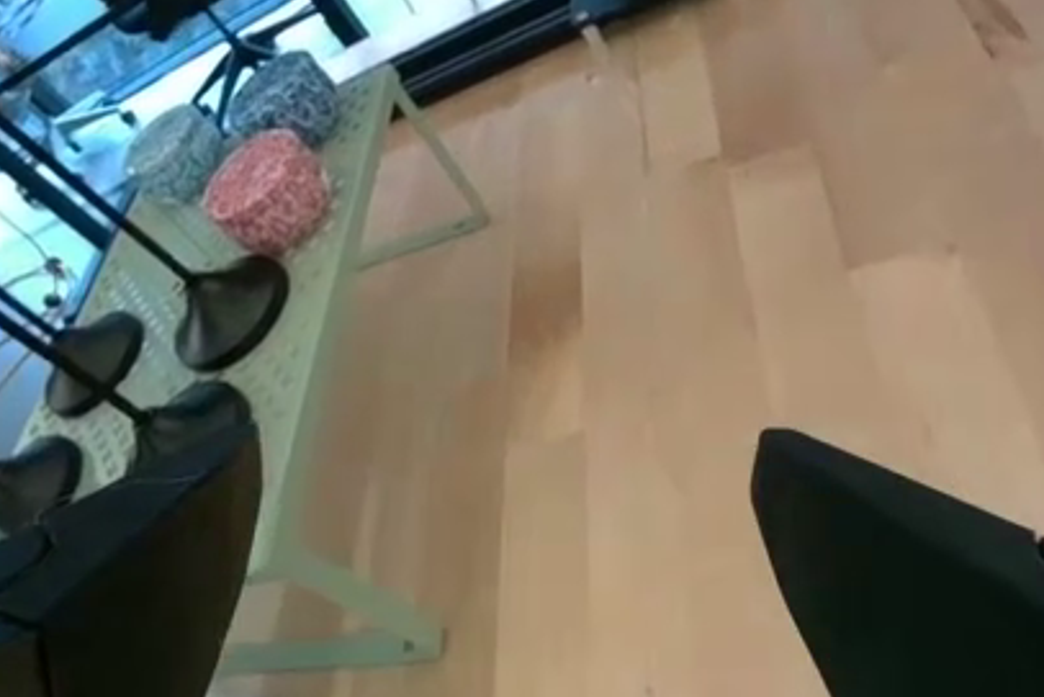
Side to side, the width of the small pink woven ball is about fifty-nine millimetres.
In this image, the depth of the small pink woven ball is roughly four hundred nine millimetres.
